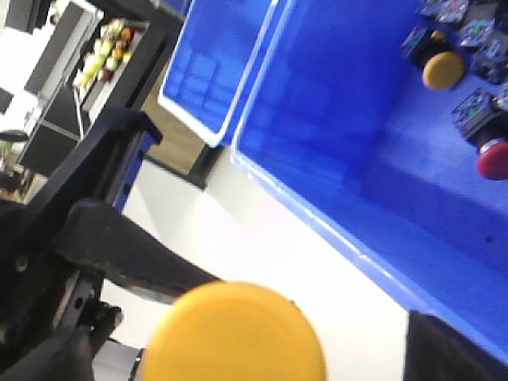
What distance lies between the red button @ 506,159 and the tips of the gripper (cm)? ~38 centimetres
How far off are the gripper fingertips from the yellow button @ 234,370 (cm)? ~1 centimetre
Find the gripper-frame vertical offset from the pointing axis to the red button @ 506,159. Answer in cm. 4 centimetres down
